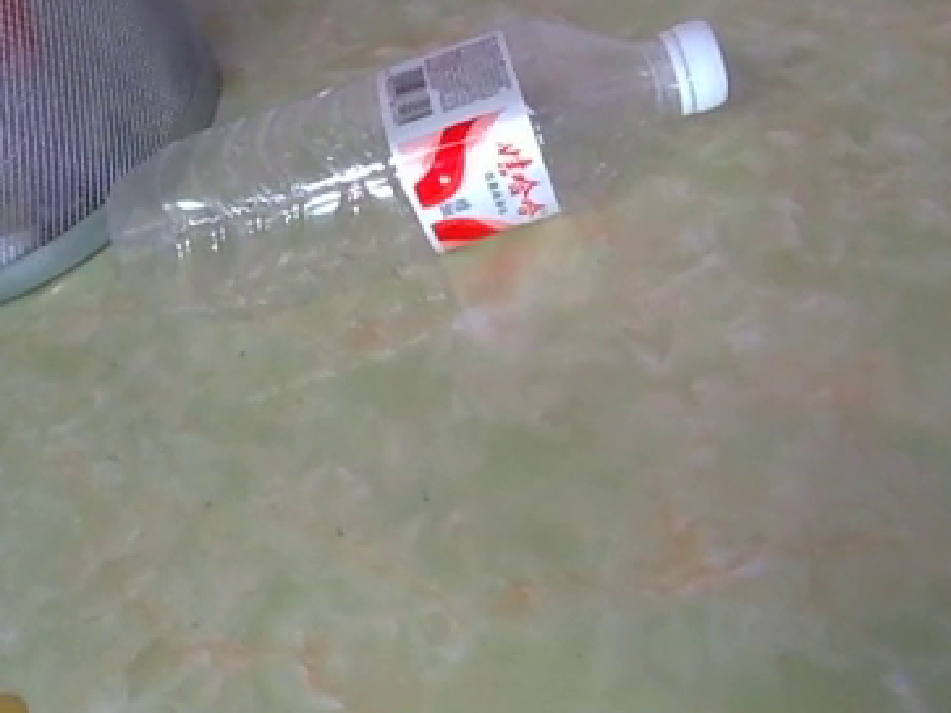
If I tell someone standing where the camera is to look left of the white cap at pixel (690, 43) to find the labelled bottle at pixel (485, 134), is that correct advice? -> yes
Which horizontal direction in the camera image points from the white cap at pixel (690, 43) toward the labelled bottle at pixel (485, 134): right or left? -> left
